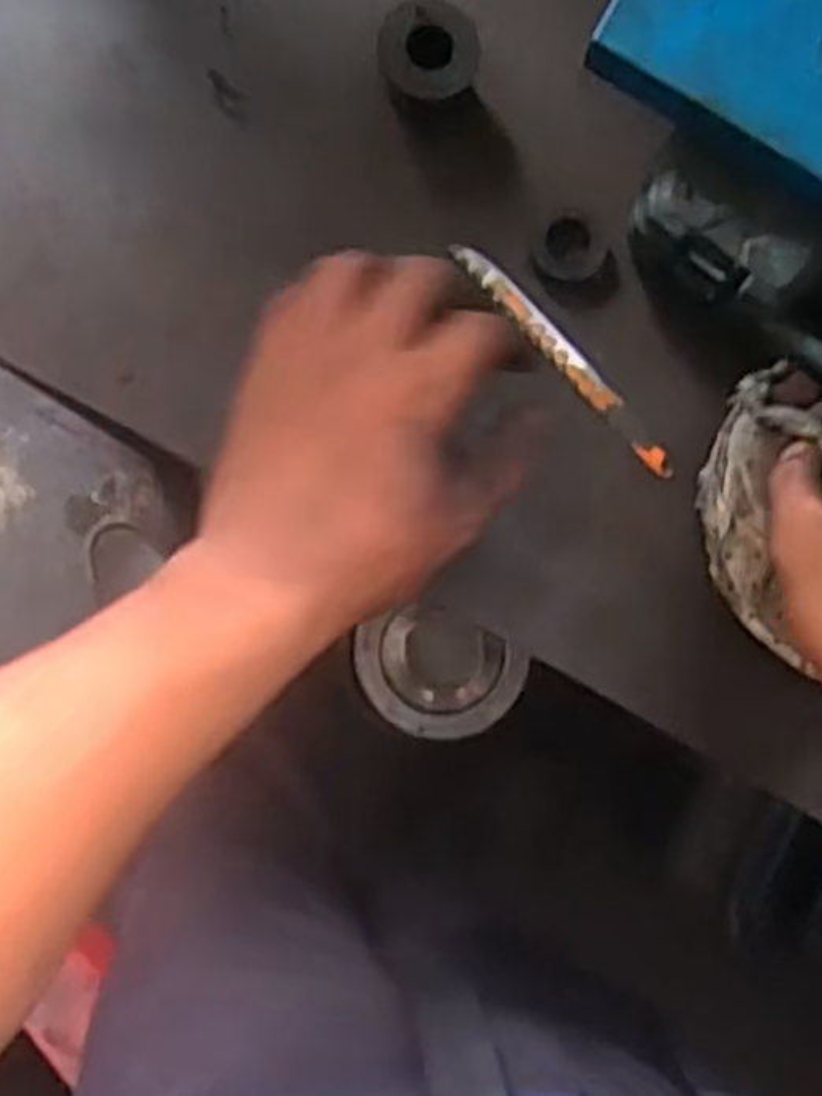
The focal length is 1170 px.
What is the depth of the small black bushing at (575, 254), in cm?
57.2
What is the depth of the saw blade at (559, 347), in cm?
57.8
